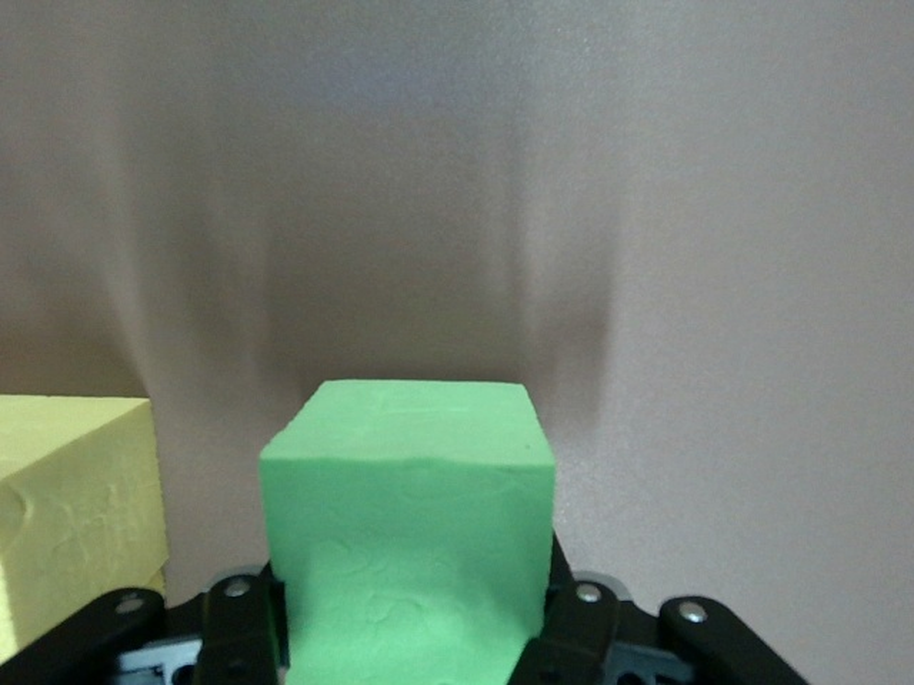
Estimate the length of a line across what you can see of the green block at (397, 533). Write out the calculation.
Physical size: about 5.6 cm
Edge pixels: (267, 533), (550, 533)
Size in the image = 550 - 267 = 283 px
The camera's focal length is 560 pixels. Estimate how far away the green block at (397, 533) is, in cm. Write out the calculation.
Depth = focal length * physical size / size in the image = 560 * 5.6 / 283 = 11.1 cm
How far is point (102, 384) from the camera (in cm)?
17.9
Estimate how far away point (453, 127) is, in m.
0.16
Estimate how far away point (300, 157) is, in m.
0.16
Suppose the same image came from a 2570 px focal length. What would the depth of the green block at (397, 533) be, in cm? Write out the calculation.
Depth = focal length * physical size / size in the image = 2570 * 5.6 / 283 = 50.9 cm
